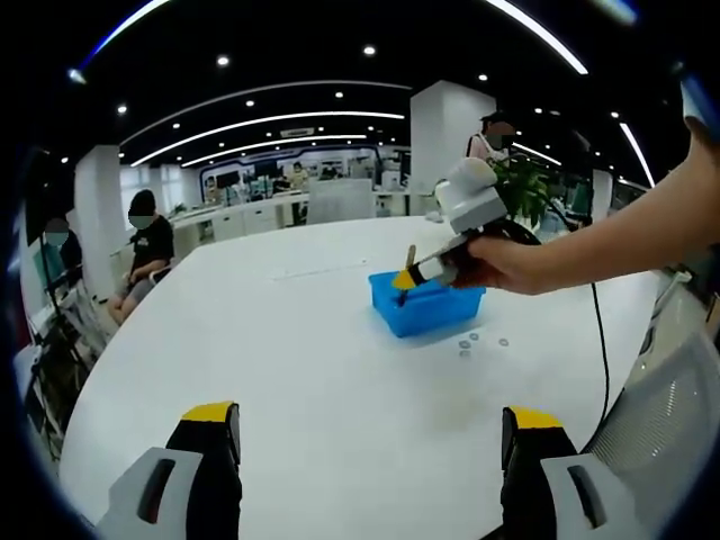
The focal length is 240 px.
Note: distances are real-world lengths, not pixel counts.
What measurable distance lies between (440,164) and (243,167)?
4155 mm

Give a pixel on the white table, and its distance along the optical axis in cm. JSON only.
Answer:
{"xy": [281, 349], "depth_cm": 33.0}

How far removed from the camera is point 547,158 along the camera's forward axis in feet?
11.90

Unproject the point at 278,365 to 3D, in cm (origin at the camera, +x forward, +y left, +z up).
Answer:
(30.1, 13.0, -10.5)

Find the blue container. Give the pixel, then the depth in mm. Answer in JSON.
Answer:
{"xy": [433, 309], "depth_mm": 345}

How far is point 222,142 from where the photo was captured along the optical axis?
3.79 meters

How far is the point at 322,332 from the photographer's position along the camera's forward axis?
0.37m

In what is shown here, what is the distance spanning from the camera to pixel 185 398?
224mm

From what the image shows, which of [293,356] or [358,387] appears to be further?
[293,356]

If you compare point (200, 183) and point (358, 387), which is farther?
point (200, 183)

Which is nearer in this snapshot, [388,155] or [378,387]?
[378,387]

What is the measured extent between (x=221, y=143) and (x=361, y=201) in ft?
15.86

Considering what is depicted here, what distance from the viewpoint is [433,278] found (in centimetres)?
28.4

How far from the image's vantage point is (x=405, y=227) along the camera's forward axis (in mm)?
968

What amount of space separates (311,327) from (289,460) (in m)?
0.23

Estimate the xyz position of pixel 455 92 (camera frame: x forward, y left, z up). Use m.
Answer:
(2.087, -1.043, 2.472)

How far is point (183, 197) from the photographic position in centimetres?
377.8

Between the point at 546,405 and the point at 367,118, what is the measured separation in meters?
5.52

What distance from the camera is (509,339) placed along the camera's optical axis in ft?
1.08
